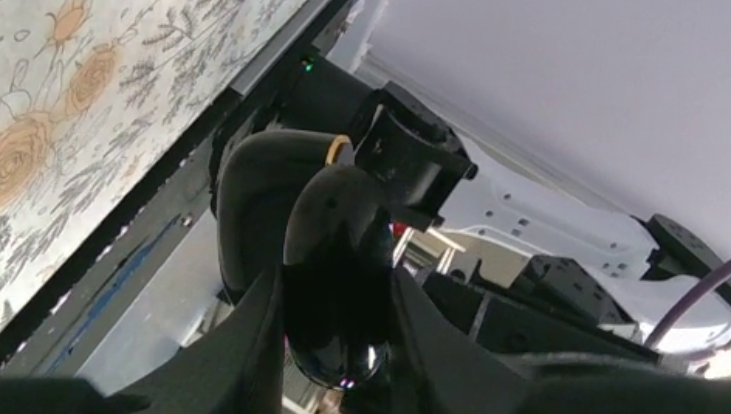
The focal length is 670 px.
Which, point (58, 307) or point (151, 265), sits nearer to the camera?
point (58, 307)

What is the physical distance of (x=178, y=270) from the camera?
574mm

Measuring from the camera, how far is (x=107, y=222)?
35.6 cm

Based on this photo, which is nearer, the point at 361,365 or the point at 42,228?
the point at 361,365

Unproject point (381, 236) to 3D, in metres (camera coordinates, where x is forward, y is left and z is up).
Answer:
(0.137, -0.003, -0.006)

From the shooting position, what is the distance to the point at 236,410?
72 mm

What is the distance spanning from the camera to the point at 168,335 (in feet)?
2.342

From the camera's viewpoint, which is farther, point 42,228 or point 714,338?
point 714,338

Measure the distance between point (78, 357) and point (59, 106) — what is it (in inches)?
9.67

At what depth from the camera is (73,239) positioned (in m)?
0.313

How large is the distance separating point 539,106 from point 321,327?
2.438 feet

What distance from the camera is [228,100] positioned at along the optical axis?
0.437 meters

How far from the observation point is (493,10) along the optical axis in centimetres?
76.1

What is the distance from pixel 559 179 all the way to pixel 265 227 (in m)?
0.780

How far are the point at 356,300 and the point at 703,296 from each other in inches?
17.37

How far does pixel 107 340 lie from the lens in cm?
48.0

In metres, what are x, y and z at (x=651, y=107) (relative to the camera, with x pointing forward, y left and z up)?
(0.763, -0.326, 0.114)
